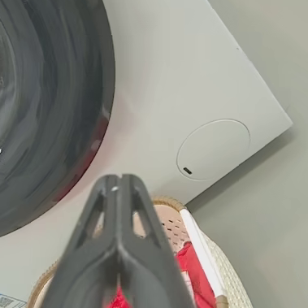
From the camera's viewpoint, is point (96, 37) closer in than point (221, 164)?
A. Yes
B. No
A. Yes
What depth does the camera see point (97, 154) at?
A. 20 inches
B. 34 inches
A. 20 inches
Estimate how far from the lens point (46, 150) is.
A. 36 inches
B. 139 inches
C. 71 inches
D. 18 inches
D. 18 inches
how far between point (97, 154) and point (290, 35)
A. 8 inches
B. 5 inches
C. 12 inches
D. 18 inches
D. 18 inches
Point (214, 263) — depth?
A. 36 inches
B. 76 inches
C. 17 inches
C. 17 inches
